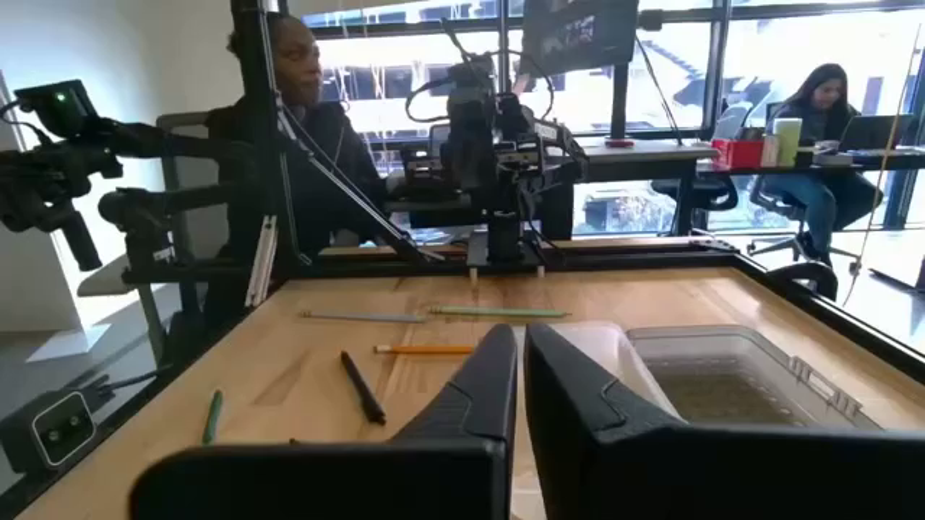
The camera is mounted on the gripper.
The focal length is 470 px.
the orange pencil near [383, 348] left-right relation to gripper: left
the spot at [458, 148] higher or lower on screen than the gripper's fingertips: higher
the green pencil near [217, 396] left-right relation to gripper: left
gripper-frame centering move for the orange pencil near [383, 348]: left by 11.0 centimetres; down by 22.6 centimetres
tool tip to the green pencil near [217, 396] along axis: 27.5 centimetres
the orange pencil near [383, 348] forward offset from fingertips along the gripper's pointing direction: 36.8 centimetres
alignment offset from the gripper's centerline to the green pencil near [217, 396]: left by 25.3 centimetres; down by 22.3 centimetres
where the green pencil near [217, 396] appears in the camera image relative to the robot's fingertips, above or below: below
